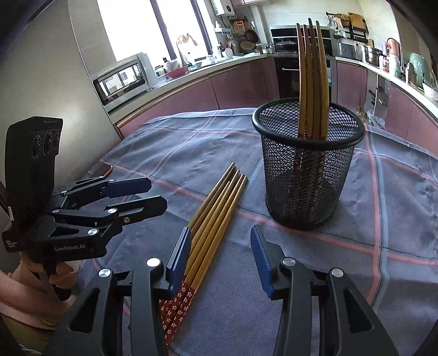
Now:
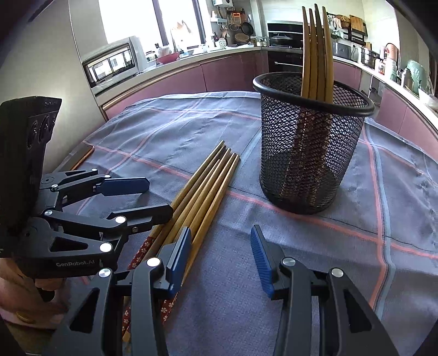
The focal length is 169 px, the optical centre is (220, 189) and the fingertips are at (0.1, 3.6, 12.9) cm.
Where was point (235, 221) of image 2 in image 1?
[243, 238]
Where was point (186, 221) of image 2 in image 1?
[200, 240]
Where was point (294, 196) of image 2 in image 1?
[295, 214]
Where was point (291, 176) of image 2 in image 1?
[291, 197]
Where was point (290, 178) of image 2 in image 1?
[290, 199]
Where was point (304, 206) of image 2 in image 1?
[304, 223]
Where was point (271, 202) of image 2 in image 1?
[275, 220]
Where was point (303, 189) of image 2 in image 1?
[303, 208]
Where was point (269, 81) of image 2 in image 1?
[268, 111]
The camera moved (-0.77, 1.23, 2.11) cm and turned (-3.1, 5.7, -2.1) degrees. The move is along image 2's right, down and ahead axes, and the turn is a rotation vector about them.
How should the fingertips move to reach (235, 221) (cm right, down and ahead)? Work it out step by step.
Match in image 1: (243, 238)
Lens distortion: too large to triangulate
Estimated depth ≈ 13.7 cm
Right of the camera = (x - centre x) * depth / focal length = (235 - 220) * 13.7 / 169 = 1.2 cm
Down from the camera = (y - centre y) * depth / focal length = (221 - 189) * 13.7 / 169 = 2.6 cm
Offset = (right, down, depth) - fingertips = (1.2, 2.6, 13.7) - (0.1, 3.6, 12.9) = (1.1, -1.0, 0.8) cm
Would closing now pinch that exact spot? maybe
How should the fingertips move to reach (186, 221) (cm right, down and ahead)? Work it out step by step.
Match in image 1: (200, 240)
Lens distortion: small
With the camera's turn undone = (200, 240) rotated by (3.1, -5.7, 2.1) degrees = (181, 230)
Shift in y = 230 - 221 = 9 px, too small to triangulate
Estimated depth ≈ 13.8 cm
Right of the camera = (x - centre x) * depth / focal length = (186 - 220) * 13.8 / 169 = -2.8 cm
Down from the camera = (y - centre y) * depth / focal length = (221 - 189) * 13.8 / 169 = 2.6 cm
Offset = (right, down, depth) - fingertips = (-2.8, 2.6, 13.8) - (0.1, 3.6, 12.9) = (-2.9, -1.0, 0.9) cm
Would closing now pinch that exact spot? maybe
